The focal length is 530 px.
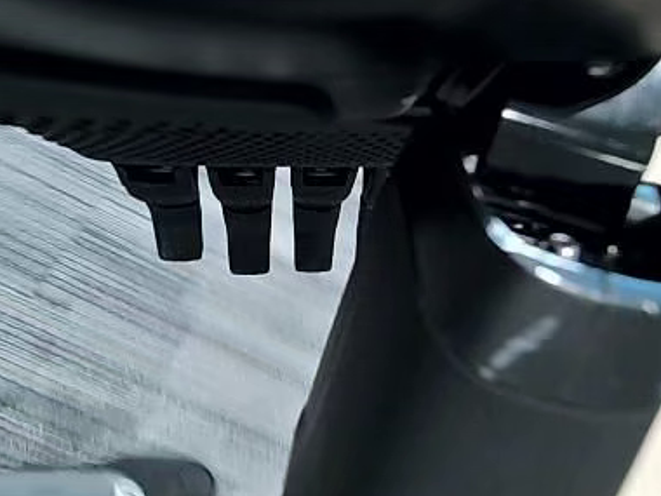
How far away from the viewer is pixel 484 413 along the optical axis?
0.201 ft

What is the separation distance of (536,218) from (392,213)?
0.060 feet

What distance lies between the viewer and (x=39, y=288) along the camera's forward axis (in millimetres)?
554

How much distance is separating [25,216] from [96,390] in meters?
0.201

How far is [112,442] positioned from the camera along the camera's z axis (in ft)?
1.781

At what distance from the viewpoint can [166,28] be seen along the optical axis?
0.165 ft

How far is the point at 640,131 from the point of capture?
61 mm

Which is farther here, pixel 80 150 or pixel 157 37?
pixel 80 150

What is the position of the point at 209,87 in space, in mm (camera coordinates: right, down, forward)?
(-13, -18, 58)

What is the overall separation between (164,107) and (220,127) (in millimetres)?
11

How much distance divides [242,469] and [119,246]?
27.4 cm

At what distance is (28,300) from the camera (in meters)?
0.549

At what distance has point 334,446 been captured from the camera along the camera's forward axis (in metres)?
0.077

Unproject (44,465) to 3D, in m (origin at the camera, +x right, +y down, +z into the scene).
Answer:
(-0.277, 0.209, 0.521)

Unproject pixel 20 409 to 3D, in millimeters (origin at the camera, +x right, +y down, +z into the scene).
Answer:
(-304, 158, 526)

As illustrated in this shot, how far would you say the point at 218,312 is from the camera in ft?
1.955

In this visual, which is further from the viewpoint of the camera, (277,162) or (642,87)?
(277,162)

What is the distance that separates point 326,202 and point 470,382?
0.088 m

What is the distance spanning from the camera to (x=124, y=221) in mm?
591

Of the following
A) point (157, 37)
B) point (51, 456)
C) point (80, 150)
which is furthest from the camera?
point (51, 456)

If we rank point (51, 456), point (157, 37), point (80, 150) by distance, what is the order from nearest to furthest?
point (157, 37) → point (80, 150) → point (51, 456)

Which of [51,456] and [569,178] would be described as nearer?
[569,178]

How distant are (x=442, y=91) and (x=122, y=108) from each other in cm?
3.8
